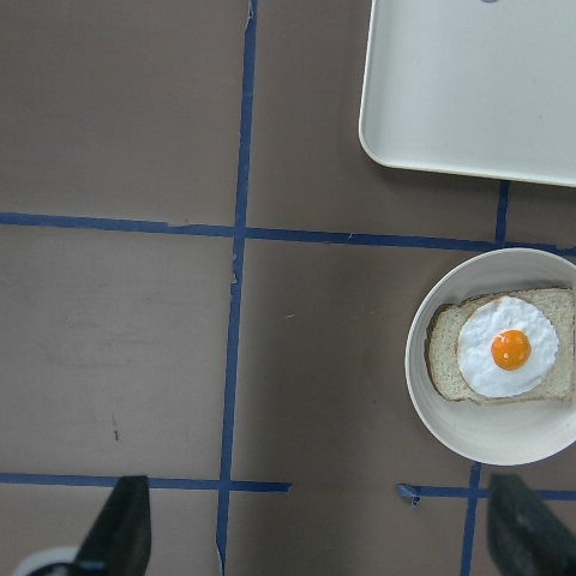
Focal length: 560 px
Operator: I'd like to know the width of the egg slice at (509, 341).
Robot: I'd estimate 9.1 centimetres.
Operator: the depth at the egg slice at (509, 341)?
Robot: It's about 49.3 centimetres away.
